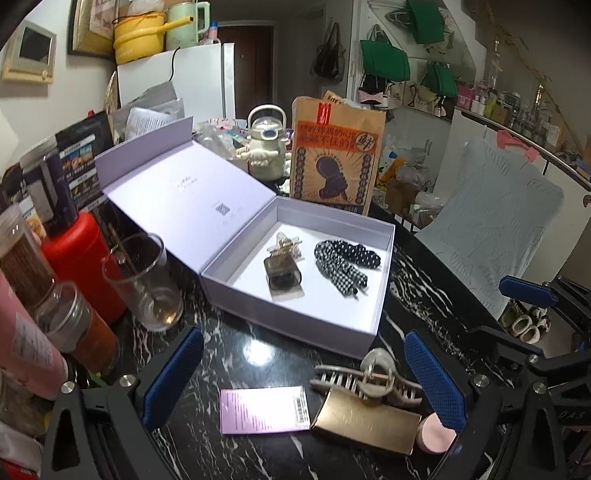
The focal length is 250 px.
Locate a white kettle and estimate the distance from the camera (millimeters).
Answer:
[265,145], 553 millimeters

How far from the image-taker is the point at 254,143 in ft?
1.85

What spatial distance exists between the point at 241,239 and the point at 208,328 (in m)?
0.14

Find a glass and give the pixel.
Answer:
(144,282)

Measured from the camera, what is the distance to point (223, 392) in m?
0.21

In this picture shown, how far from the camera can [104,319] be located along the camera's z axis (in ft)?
0.84

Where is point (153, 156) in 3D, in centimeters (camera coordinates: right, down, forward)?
(-25.3, -15.2, 36.4)

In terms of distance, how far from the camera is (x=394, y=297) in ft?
1.11

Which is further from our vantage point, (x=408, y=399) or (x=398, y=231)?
(x=398, y=231)

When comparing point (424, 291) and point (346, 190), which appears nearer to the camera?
point (424, 291)

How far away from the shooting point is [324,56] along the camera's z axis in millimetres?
1791

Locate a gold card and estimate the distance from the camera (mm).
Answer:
(367, 421), 169 mm

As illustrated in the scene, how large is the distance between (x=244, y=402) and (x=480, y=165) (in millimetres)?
978

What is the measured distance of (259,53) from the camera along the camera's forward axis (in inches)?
115.72

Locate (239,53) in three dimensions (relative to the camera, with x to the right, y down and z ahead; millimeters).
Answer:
(-863, -2842, 2847)

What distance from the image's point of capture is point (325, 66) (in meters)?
1.82

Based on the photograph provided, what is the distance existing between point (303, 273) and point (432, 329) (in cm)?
21.2

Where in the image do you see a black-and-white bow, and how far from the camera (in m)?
(345, 267), 0.353 m

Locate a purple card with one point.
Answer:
(263, 410)

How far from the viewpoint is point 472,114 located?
3.836 ft

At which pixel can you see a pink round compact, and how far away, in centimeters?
(436,434), 15.8 centimeters

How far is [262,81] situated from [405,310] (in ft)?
13.08

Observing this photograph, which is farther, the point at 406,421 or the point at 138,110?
the point at 138,110
